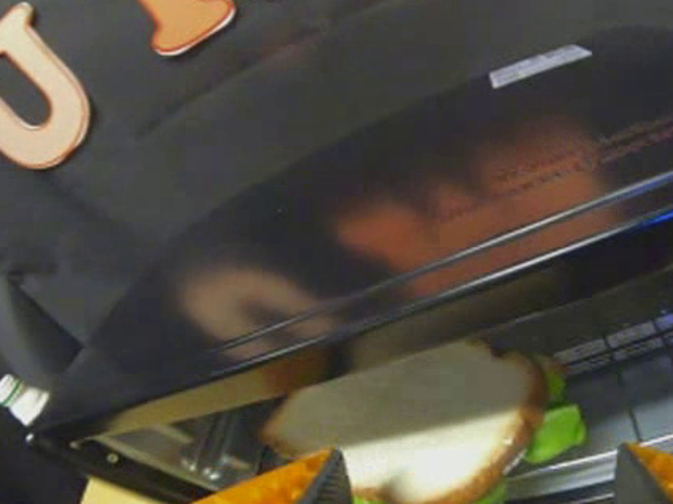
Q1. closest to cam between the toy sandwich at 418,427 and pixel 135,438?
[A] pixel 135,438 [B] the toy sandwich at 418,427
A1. [B]

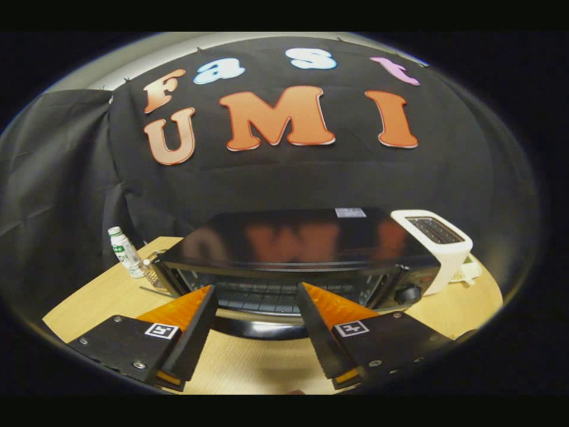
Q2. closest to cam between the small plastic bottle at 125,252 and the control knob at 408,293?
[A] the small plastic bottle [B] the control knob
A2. [B]

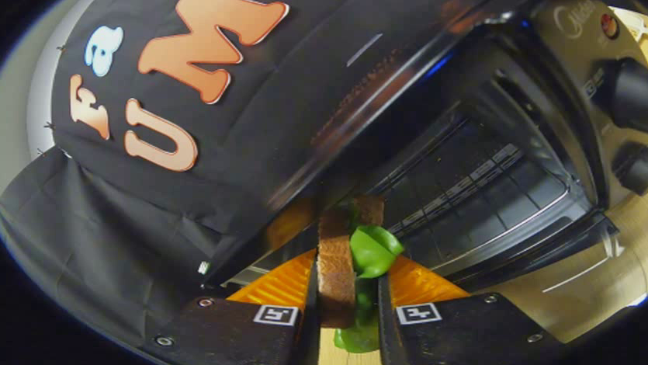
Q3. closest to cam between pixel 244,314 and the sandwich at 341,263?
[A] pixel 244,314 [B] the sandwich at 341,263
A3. [A]

